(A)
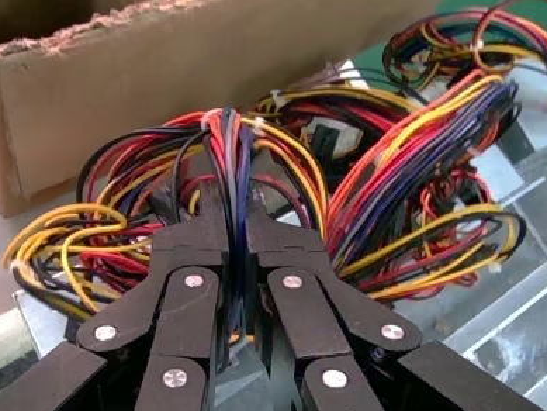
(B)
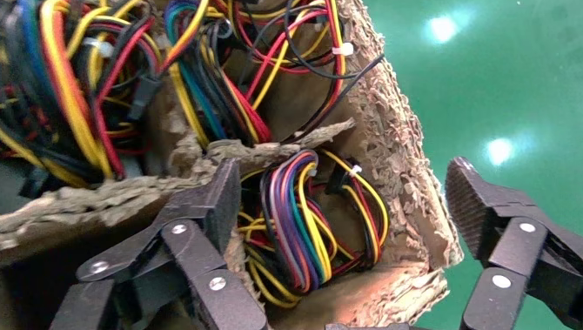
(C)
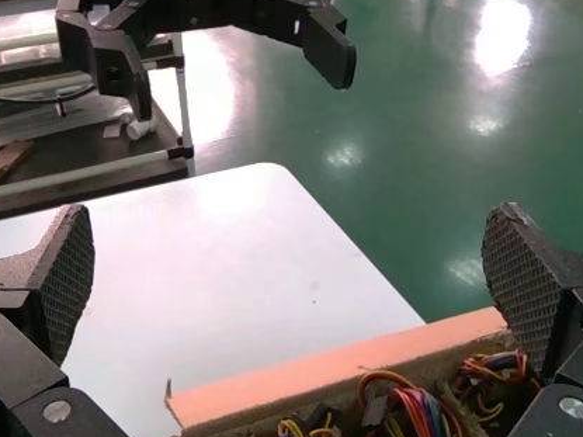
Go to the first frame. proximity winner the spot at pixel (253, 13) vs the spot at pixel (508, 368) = the spot at pixel (253, 13)
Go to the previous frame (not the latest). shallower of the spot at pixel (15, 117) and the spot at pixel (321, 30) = the spot at pixel (15, 117)
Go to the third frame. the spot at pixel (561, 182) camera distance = 2354 mm
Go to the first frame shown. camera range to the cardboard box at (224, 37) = 369 mm
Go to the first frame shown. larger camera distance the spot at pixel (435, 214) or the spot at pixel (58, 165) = the spot at pixel (58, 165)
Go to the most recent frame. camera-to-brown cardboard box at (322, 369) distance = 453 mm
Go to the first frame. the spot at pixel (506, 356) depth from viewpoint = 553 mm
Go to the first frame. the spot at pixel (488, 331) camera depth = 538 mm
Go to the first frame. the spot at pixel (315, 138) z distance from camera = 426 mm
